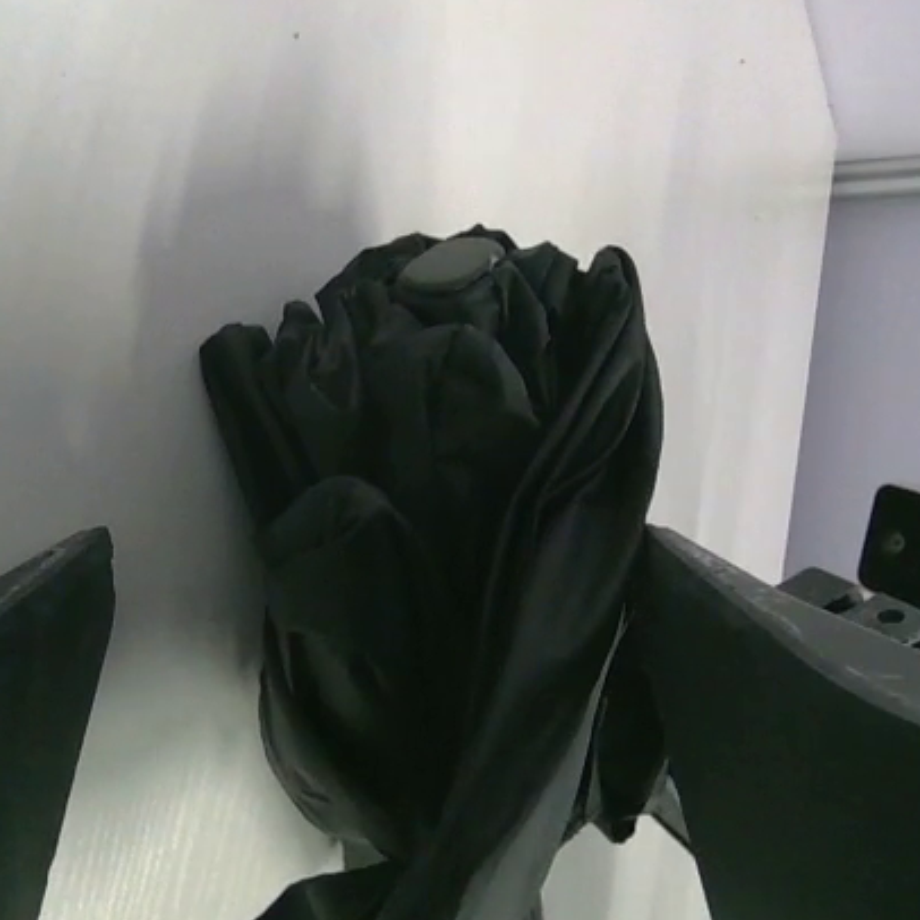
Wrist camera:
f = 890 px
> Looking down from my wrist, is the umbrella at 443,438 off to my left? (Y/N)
N
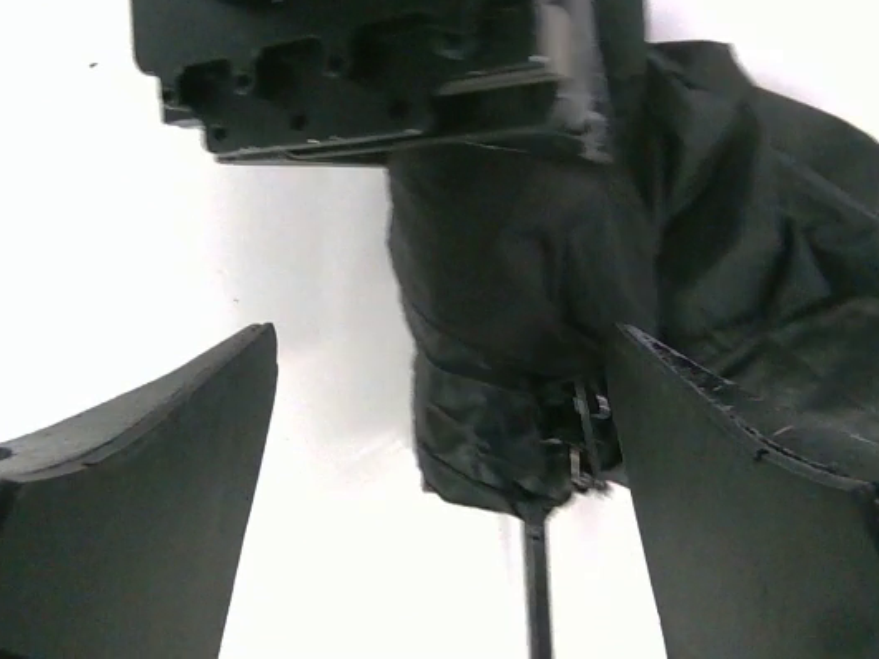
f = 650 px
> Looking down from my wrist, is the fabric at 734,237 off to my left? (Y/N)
N
